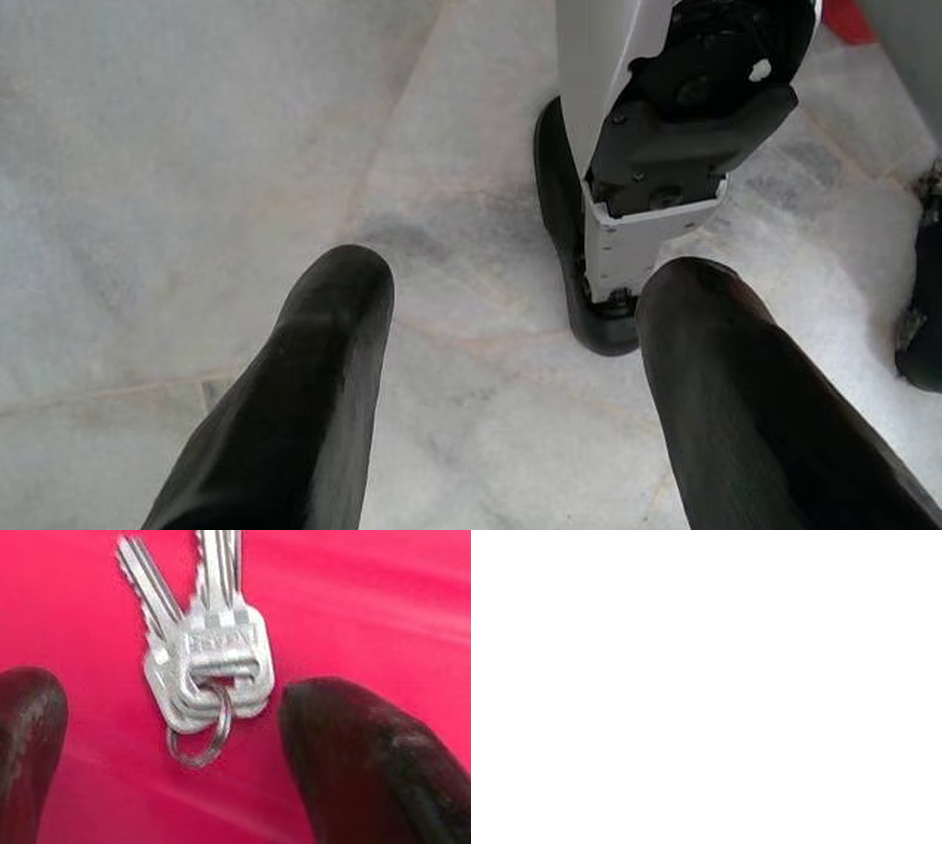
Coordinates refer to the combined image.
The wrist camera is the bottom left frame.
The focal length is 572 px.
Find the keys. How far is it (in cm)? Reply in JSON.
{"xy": [194, 654], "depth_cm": 11.6}
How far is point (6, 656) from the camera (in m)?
0.140
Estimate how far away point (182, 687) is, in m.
0.116
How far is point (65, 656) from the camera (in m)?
0.134
